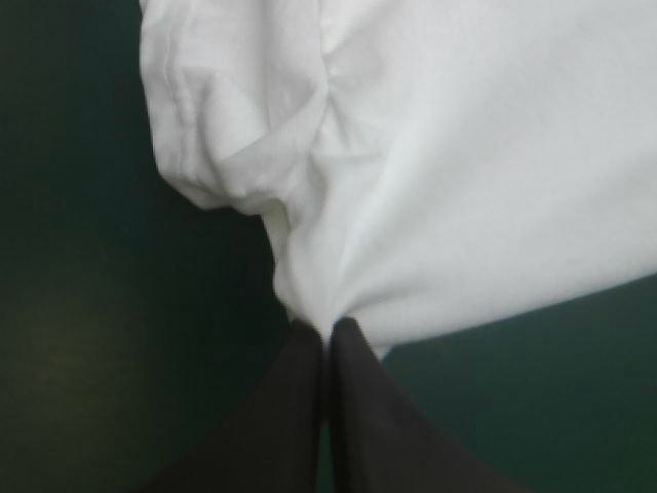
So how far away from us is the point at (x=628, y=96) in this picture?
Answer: 19.5 cm.
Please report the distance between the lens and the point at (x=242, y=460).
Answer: 6.5 cm.
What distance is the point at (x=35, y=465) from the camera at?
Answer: 19.7 cm.
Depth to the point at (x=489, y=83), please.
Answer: 19.0 cm.
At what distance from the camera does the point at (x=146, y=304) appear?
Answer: 20.2 cm.
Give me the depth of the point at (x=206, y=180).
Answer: 17.7 cm.
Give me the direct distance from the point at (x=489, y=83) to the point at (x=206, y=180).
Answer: 11.0 cm.
